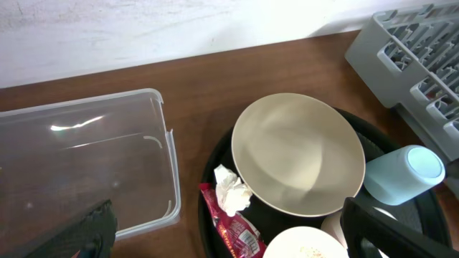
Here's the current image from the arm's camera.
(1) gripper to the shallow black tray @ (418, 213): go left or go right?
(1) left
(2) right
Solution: (2) right
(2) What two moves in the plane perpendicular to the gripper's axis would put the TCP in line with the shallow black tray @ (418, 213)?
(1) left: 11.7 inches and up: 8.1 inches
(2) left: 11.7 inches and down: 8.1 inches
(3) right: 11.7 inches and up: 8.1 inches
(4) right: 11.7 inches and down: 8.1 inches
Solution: (4) right: 11.7 inches and down: 8.1 inches
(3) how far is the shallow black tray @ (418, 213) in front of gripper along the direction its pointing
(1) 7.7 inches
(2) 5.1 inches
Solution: (1) 7.7 inches
